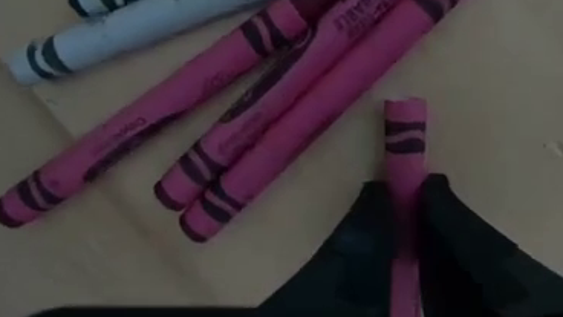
Q1. whats closer to the camera the spot at (453, 222) or the spot at (101, 244)
A1. spot at (453, 222)

Q2. How long would a straight line from the spot at (364, 72) to the spot at (367, 118) be, in mm? Just the number.
A2. 11

Q3. What's the depth of the spot at (367, 118) in this frame, in mm? Just the number.
A3. 93

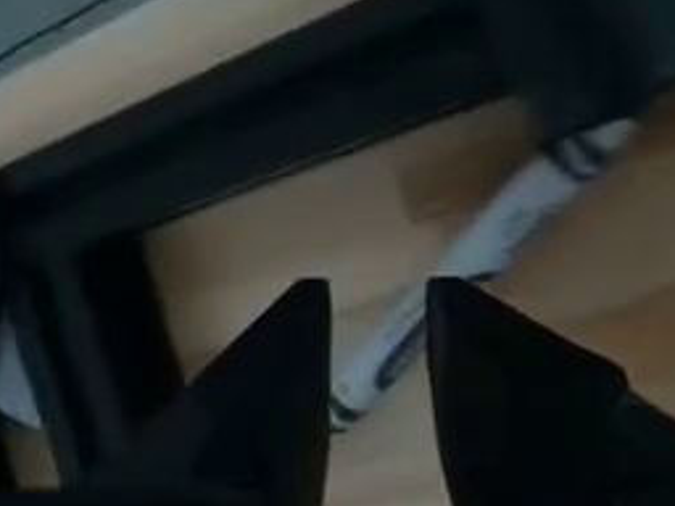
Q4. whats closer to the camera the spot at (383, 75) or the spot at (615, 25)
A4. spot at (615, 25)

Q5. How long would a straight line from the spot at (536, 317) to the spot at (196, 259) be, in mm? Just the number.
A5. 65

Q6. What's the depth of the spot at (536, 317) in this frame, in mm? Just the number.
A6. 138

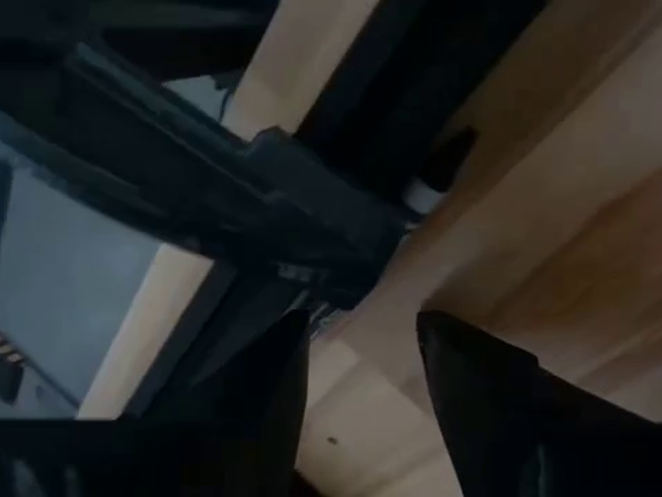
Q7. whats closer to the camera the spot at (301, 131) or the spot at (93, 465)
A7. spot at (93, 465)

Q8. How long would a straight line from the spot at (411, 312) to the spot at (462, 345) be, in mm? Just the number.
A8. 25

Q9. What's the depth of the spot at (109, 133) in this frame, in mm? Just the number.
A9. 73

